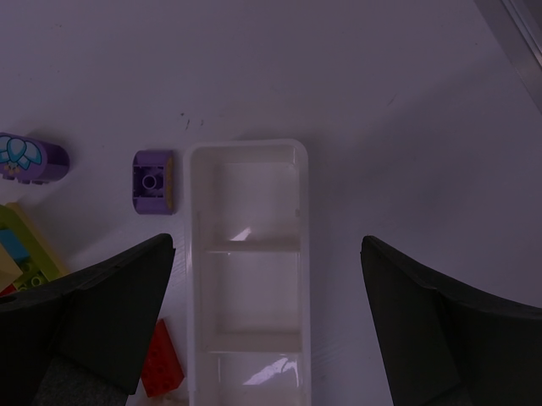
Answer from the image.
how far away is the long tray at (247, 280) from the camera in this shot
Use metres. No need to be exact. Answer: 0.32 m
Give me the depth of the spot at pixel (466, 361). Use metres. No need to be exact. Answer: 0.07 m
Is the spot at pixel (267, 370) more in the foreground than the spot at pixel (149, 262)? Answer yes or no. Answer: No
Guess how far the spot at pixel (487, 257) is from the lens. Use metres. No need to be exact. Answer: 0.31 m
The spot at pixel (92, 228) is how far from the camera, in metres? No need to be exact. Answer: 0.33 m
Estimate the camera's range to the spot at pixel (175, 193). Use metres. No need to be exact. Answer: 0.33 m
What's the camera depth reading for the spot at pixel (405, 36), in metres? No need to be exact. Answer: 0.31 m
